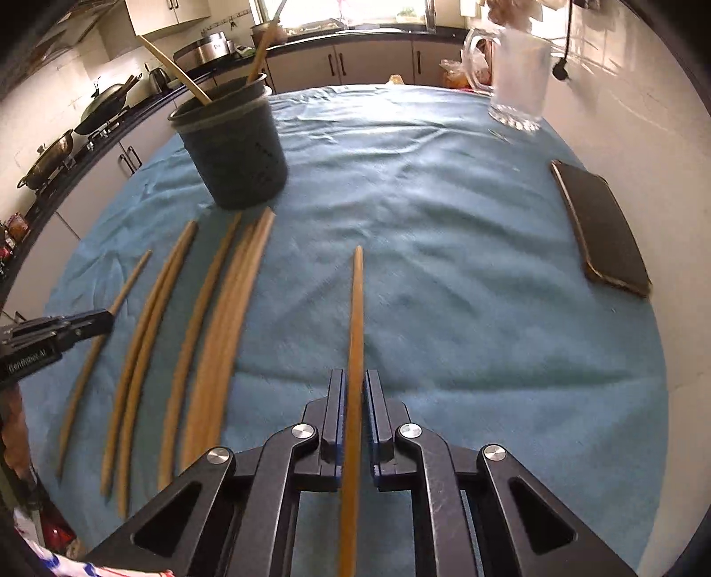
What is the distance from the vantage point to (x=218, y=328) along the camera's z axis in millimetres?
148

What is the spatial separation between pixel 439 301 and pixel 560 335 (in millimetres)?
79

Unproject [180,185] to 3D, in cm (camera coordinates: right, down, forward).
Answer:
(-20.8, -14.9, 26.2)

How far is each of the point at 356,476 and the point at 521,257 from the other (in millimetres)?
164

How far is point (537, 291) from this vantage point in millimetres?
142

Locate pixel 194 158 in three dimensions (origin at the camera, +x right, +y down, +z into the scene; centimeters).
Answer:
(-12.3, -11.7, 16.6)

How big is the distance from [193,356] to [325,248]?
11.0cm

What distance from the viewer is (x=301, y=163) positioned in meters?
0.237

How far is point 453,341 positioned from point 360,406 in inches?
2.30

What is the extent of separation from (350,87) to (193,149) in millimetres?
367

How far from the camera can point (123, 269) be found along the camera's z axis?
0.202m

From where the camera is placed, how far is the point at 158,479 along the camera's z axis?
10.6 cm

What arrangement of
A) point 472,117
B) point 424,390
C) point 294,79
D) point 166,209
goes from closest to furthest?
point 424,390, point 166,209, point 472,117, point 294,79

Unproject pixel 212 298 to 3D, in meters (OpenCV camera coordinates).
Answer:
(-0.093, -0.005, 0.166)

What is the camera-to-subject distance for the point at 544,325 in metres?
0.130

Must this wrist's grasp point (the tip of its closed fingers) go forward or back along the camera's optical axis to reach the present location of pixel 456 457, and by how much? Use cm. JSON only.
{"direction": "back", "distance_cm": 6.2}

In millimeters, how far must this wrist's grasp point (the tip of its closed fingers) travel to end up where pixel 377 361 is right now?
16

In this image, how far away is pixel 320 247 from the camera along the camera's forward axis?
177 millimetres

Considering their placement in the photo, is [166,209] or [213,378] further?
[166,209]

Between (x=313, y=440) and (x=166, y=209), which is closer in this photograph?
(x=313, y=440)

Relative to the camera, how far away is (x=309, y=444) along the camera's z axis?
73mm

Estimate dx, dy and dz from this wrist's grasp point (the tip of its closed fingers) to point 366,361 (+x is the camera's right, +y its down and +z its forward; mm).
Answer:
(7, -9, 6)

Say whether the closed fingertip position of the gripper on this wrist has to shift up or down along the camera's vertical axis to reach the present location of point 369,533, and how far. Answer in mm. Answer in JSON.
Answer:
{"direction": "down", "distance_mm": 65}

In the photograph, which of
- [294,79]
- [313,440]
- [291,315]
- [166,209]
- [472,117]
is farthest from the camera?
[294,79]

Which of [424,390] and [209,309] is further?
[209,309]

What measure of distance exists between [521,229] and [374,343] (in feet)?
0.458

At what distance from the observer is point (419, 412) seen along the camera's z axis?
119mm
